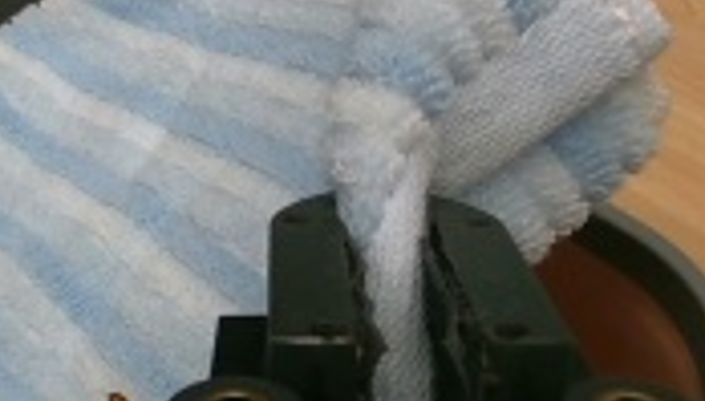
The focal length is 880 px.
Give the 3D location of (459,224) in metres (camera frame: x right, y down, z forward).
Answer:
(0.012, 0.003, 0.099)

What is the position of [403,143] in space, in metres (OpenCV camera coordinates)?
(0.006, -0.007, 0.107)

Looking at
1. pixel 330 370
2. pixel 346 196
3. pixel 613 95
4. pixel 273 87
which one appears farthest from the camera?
pixel 273 87

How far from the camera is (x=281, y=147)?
0.462 feet

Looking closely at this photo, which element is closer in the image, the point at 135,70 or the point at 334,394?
the point at 334,394

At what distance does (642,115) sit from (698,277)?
0.154ft

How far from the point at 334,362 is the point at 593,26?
0.063 meters

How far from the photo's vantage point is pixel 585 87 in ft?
0.387

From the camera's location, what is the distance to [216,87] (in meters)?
0.161

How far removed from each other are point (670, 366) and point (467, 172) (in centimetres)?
7.7

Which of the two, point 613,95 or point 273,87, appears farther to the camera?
point 273,87

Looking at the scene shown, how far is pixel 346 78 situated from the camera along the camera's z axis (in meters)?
0.119

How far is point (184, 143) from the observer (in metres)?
0.155

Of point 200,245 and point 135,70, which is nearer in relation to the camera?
point 200,245

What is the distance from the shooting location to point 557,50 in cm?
11.6

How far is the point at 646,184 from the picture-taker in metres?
0.306

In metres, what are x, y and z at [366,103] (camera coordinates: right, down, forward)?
(0.002, -0.012, 0.112)

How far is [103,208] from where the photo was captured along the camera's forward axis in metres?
0.150

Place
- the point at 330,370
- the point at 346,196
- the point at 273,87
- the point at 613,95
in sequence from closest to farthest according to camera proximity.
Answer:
the point at 330,370 → the point at 346,196 → the point at 613,95 → the point at 273,87

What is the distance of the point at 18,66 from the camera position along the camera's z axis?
174 mm

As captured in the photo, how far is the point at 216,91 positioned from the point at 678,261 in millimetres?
91
